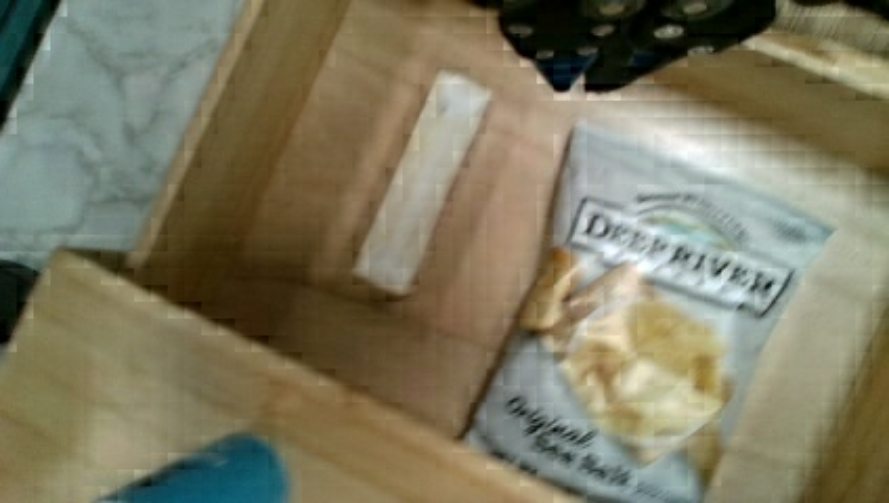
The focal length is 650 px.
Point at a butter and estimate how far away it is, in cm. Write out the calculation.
Pixel: (422, 181)
Edge pixels: (377, 287), (467, 77)
Span in pixels = √((467 − 377)² + (287 − 77)²) = 228 px
True span ≈ 11.8 cm
Distance = focal length × true span / span in pixels = 650 × 11.8 / 228 = 33.6 cm
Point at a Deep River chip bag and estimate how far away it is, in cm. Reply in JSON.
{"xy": [659, 315], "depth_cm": 30.9}
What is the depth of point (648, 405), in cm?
30.3
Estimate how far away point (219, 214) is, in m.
0.336
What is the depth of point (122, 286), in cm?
27.6
